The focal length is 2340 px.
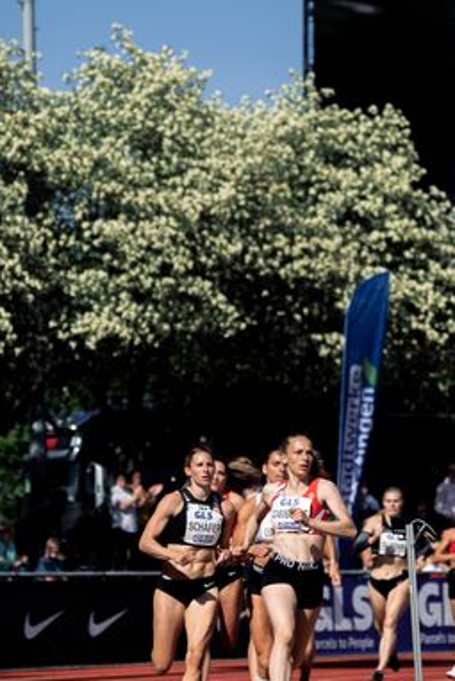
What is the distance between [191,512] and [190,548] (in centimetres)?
26

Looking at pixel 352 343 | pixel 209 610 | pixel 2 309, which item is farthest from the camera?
pixel 2 309

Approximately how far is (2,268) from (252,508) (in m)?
24.0

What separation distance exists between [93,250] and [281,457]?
25.6 meters

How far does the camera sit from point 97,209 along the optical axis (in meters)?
45.1

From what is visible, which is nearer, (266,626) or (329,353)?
(266,626)

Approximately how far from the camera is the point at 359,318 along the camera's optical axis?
35.3 metres

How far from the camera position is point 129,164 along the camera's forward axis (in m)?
44.2

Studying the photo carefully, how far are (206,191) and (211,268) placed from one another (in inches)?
57.9

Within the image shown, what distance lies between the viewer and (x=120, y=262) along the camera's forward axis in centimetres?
4366

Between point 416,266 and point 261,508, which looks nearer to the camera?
point 261,508

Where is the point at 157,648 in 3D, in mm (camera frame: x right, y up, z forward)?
(-501, -2214, 16893)

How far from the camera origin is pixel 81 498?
41966 mm

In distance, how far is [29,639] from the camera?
28559mm

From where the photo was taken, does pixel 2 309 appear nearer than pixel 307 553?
No

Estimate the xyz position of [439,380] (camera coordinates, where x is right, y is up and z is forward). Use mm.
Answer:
(4243, -802, 46827)

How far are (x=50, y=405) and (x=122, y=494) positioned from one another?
1125cm

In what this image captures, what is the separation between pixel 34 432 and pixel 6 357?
93.3 inches

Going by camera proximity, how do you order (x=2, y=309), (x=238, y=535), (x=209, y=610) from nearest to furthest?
(x=209, y=610) → (x=238, y=535) → (x=2, y=309)

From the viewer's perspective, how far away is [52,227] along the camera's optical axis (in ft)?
146

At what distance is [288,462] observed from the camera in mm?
17197

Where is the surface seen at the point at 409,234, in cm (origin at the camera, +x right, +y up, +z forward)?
(351, 205, 4514)

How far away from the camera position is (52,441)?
5339cm
